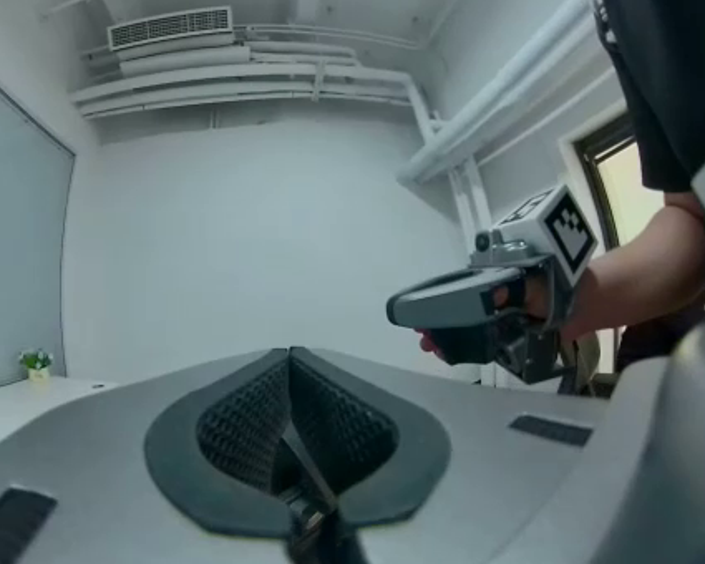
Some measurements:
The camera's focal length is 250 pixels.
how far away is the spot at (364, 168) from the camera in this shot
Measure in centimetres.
201.3 centimetres.
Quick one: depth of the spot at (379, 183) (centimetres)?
204.6 centimetres.
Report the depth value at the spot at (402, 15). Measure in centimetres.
154.2 centimetres.
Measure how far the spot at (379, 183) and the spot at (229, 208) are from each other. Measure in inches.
49.4 inches.
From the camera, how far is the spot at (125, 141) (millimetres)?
1322 millimetres.
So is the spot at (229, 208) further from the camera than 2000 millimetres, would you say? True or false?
False.
